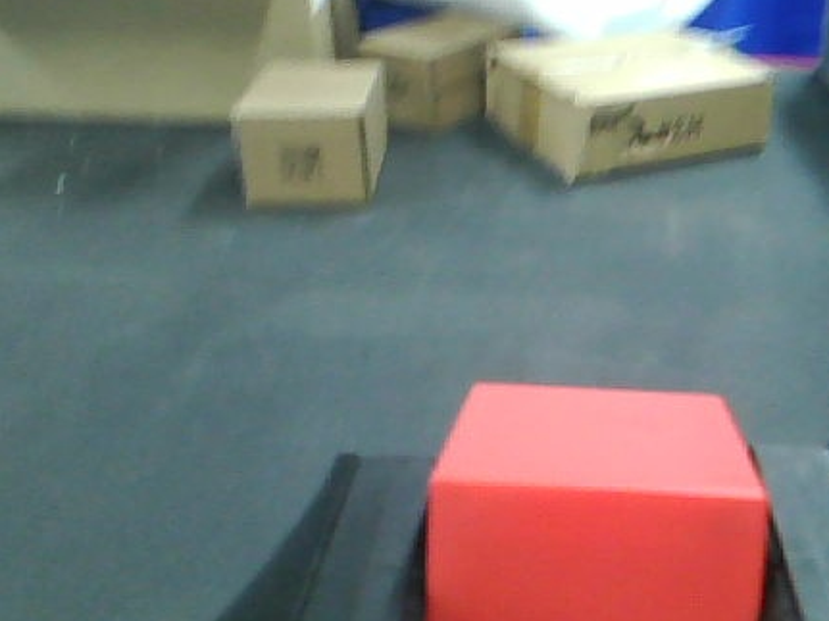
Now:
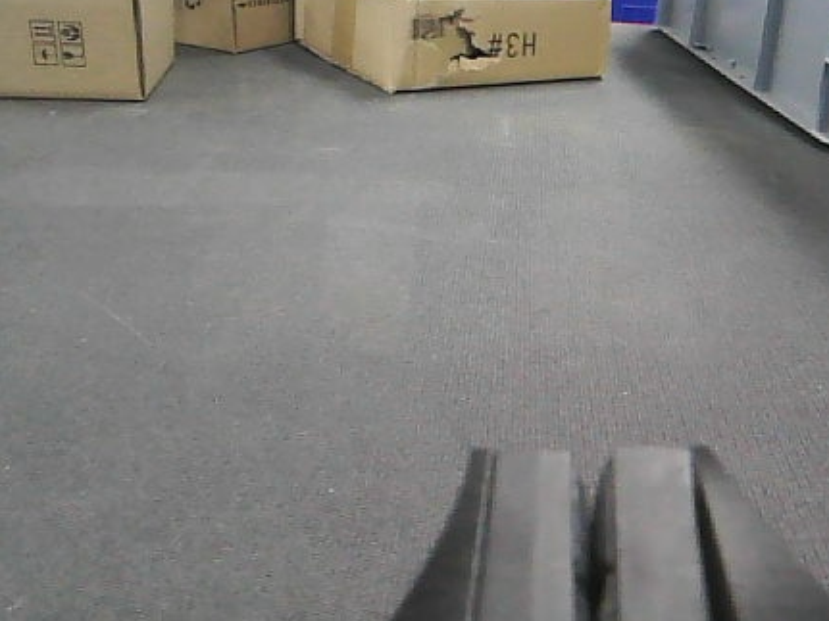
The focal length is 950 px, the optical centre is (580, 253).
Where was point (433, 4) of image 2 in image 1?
[609, 102]
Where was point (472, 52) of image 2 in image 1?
[643, 138]
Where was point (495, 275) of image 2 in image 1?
hidden
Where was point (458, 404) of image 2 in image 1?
hidden
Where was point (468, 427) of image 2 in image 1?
hidden
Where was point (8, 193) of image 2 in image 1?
[279, 323]
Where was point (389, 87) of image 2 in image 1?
[570, 177]
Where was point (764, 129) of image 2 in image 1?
out of view
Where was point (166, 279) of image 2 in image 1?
[408, 422]
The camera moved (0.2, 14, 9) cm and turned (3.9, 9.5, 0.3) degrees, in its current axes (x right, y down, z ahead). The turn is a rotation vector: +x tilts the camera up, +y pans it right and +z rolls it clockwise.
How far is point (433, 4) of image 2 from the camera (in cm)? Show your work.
Match in image 1: (609, 102)
Lens distortion: small
Corrected for the turn = (609, 102) rotated by (-3.9, -9.5, -0.3) degrees = (450, 167)
Shift in y = 167 − 4 = 163 px
Pixels from centre = 167 − 253 = -86 px
Depth = (focal length × move down − pixels from centre × move ahead) ÷ shift = (950 × 14 − (-86) × 9) ÷ 163 = (13300 − (-774)) ÷ 163 = 14074 ÷ 163 = 86.3 cm
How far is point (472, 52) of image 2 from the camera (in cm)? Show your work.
Match in image 1: (643, 138)
Lens distortion: small
Corrected for the turn = (643, 138) rotated by (-3.9, -9.5, -0.3) degrees = (485, 203)
Shift in y = 203 − 52 = 151 px
Pixels from centre = 203 − 253 = -50 px
Depth = (focal length × move down − pixels from centre × move ahead) ÷ shift = (950 × 14 − (-50) × 9) ÷ 151 = (13300 − (-450)) ÷ 151 = 13750 ÷ 151 = 91.1 cm
